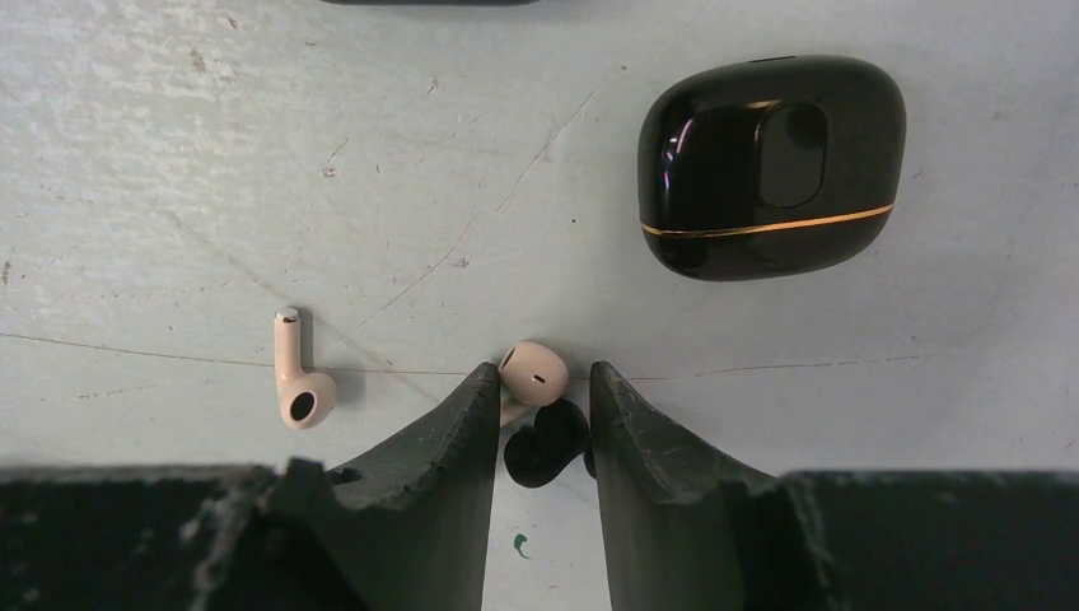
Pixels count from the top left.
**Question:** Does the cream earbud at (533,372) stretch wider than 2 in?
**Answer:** no

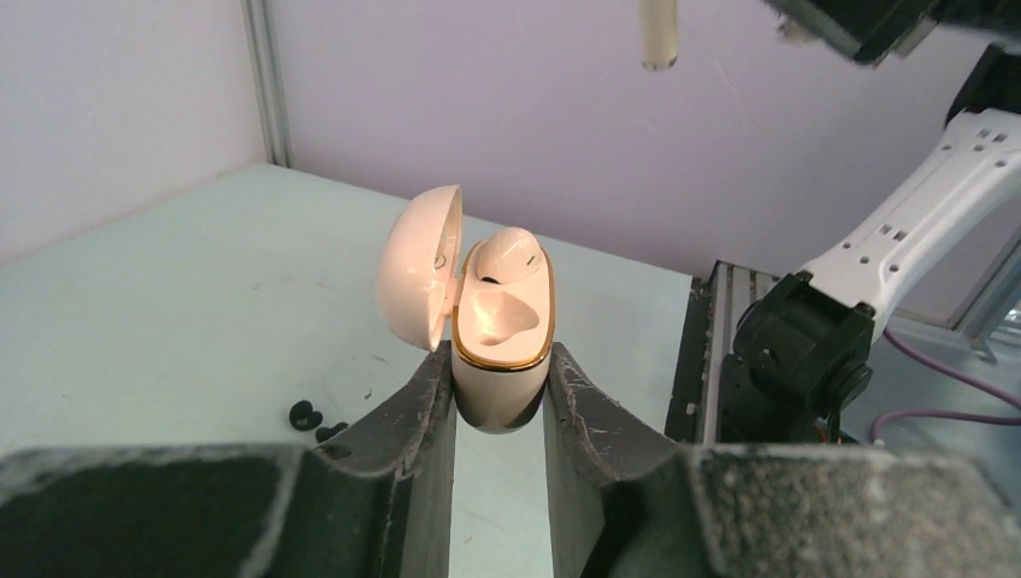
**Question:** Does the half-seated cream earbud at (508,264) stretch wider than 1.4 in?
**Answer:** no

